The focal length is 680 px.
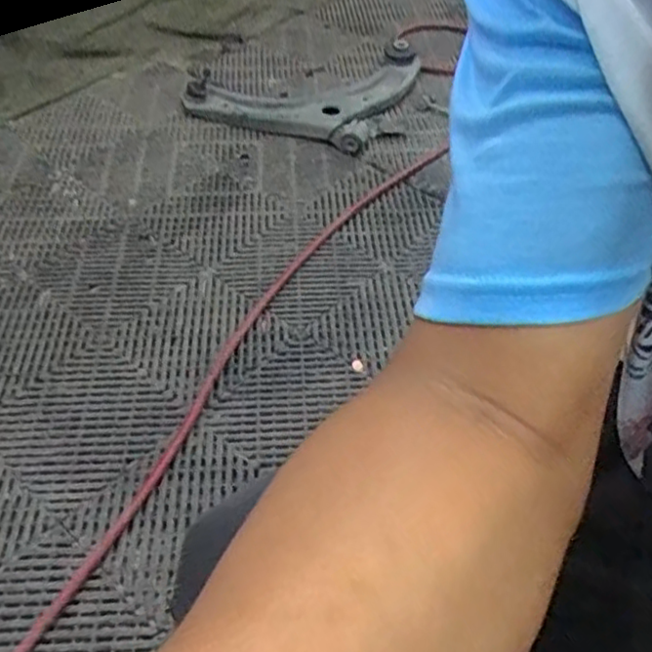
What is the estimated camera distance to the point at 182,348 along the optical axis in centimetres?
94.8

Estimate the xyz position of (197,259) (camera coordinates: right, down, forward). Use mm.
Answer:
(-204, -106, 1079)

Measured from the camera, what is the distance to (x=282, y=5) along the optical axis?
5.612 feet

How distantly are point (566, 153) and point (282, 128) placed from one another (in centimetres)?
114.0

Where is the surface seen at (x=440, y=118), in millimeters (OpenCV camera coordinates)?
(230, -416, 1361)

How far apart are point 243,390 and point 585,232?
0.717 meters

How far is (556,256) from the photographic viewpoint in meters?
0.230

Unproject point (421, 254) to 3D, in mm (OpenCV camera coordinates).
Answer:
(153, -116, 1093)

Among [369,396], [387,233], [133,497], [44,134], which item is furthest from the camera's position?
[44,134]

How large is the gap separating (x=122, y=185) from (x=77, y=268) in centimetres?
21.6

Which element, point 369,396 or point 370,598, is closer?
point 370,598

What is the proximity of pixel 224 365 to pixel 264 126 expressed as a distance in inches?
22.90

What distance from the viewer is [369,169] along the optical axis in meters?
1.244

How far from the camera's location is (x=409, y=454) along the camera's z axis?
218 mm

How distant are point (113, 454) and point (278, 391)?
0.222 meters

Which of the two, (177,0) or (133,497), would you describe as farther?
(177,0)

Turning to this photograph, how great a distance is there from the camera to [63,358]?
3.058 feet

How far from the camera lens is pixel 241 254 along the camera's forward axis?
42.99 inches

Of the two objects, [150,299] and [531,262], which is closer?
[531,262]

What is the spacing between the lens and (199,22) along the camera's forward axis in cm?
158.0

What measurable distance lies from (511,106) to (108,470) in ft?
2.342

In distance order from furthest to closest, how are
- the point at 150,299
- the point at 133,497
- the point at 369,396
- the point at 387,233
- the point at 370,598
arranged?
the point at 387,233, the point at 150,299, the point at 133,497, the point at 369,396, the point at 370,598

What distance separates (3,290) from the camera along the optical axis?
3.374ft
